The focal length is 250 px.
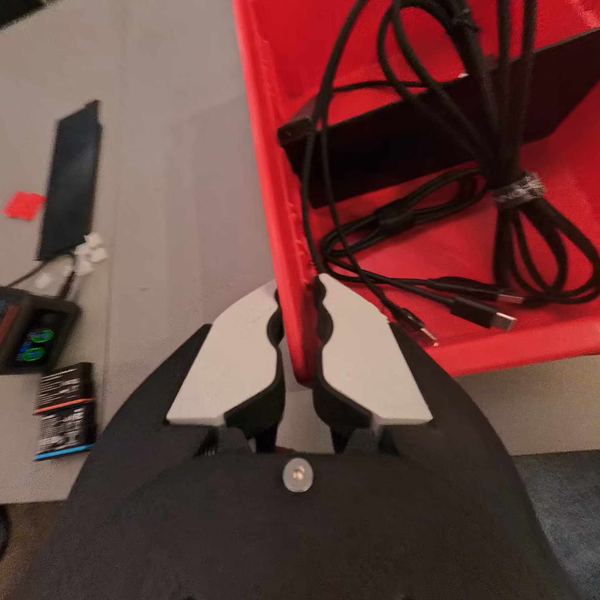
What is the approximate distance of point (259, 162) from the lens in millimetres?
123

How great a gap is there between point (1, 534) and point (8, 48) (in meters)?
1.558

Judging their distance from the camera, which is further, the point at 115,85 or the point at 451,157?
the point at 115,85

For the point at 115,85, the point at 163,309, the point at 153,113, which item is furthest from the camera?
the point at 115,85

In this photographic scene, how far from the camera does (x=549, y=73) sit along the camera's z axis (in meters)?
0.139

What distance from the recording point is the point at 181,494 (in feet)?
0.152

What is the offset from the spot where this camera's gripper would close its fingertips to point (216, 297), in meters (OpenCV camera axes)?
(-0.076, 0.008, 0.085)

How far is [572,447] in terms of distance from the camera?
0.494ft

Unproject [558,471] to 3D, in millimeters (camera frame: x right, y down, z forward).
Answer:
(210, 139, 204)

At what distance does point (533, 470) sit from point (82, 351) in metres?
0.429

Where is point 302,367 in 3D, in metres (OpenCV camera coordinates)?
(0.001, 0.029, 0.106)

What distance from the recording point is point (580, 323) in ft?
0.362

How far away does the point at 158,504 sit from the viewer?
1.78 inches

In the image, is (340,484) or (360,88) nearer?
(340,484)

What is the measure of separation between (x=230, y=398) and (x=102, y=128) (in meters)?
0.440

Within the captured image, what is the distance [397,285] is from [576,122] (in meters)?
0.158

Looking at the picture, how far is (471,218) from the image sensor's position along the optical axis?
18.9cm

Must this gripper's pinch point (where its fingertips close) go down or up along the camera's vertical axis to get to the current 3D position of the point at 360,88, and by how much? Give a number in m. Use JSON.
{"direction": "up", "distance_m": 0.190}

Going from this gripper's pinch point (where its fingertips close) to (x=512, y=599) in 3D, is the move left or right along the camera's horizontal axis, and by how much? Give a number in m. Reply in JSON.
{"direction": "right", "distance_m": 0.030}

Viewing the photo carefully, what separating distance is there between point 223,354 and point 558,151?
26.5 cm

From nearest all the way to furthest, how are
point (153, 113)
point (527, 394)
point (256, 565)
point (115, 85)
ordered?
point (256, 565), point (527, 394), point (153, 113), point (115, 85)

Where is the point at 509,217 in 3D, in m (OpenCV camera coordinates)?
(0.123, -0.049, 0.148)

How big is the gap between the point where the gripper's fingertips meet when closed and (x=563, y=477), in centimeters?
26.9

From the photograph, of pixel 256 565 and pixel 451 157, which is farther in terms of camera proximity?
pixel 451 157

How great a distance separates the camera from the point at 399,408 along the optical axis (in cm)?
6.5

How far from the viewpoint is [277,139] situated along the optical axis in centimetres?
15.2

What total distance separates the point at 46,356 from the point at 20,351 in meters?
0.022
